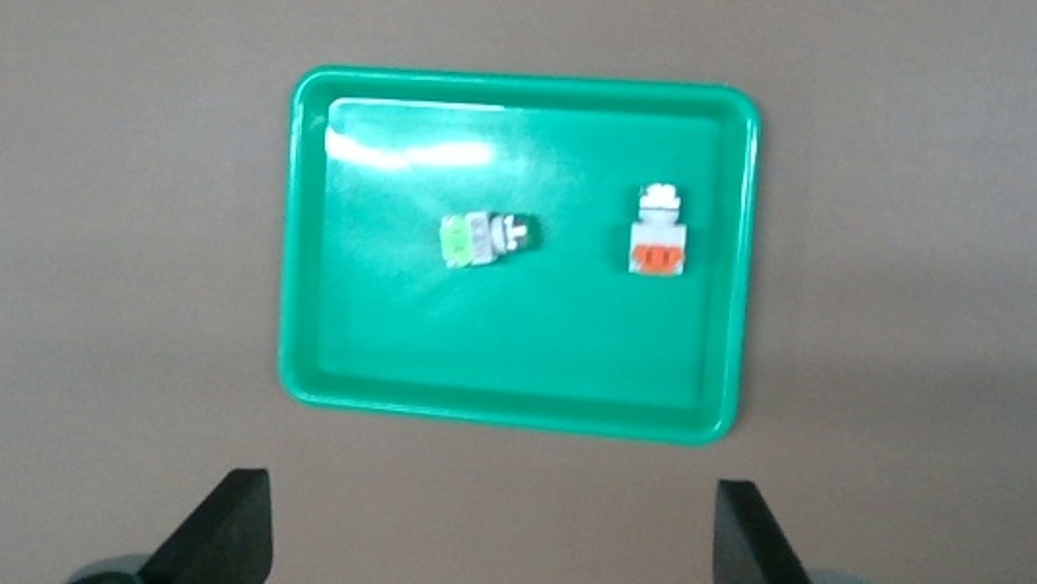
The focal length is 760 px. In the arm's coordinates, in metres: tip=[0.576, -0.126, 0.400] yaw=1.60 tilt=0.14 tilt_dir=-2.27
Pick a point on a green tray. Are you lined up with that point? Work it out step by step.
Green tray: at (549, 335)
Where the gripper would land: (584, 320)
Error right in the image ≈ -0.025 m
Error up in the image ≈ -0.011 m
Image right, in the arm's axes = (cos(yaw), sin(yaw)) = (cos(1.60), sin(1.60)) = (-0.029, 1.000)
Image up, in the arm's axes = (-sin(yaw), cos(yaw)) = (-1.000, -0.029)
Move = error right × image right + error up × image up = -0.025 × (-0.029, 1.000) + (-0.011) × (-1.000, -0.029) = (0.012, -0.025) m
New position = tip + move = (0.576, -0.126) + (0.012, -0.025) = (0.588, -0.151) m
Distance to move = √(0.012² + (-0.025)²) = 0.028 m
Lined up (within 0.02 m)? 0.028 ≥ 0.02, so no
